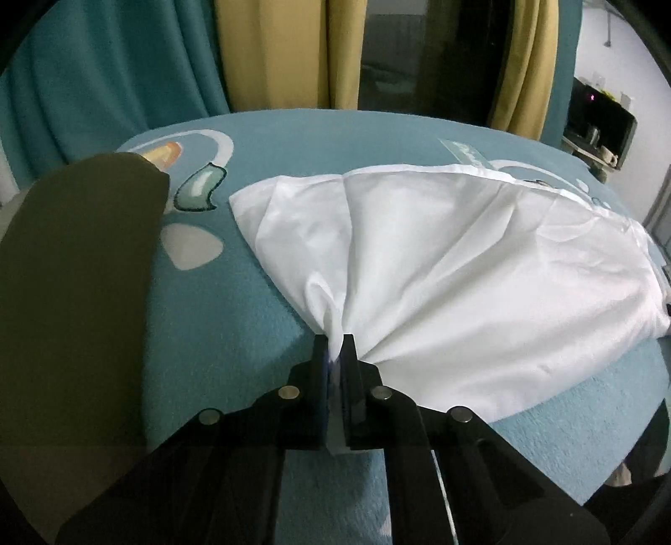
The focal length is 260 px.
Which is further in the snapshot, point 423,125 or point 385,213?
point 423,125

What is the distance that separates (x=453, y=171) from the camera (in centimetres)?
23.7

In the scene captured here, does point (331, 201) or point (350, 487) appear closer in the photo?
point (350, 487)

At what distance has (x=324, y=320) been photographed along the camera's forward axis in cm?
12.6

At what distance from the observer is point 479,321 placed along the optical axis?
5.02 inches

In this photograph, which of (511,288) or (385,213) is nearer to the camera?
(511,288)

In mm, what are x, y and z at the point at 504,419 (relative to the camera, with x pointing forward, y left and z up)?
(98, -90, -76)

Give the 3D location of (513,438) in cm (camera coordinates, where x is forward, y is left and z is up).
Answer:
(9.0, -9.5, -8.6)

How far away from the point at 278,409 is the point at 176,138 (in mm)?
415

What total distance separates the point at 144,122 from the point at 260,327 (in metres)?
0.531

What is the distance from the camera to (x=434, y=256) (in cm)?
15.8

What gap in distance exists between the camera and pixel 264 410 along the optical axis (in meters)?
0.069

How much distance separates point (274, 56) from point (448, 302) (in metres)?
0.476

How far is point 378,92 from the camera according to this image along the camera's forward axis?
0.916 m

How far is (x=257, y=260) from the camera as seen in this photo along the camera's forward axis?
0.158 m

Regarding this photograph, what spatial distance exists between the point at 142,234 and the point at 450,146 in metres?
0.380

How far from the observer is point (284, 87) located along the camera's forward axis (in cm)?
38.6

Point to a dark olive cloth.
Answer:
(80,273)
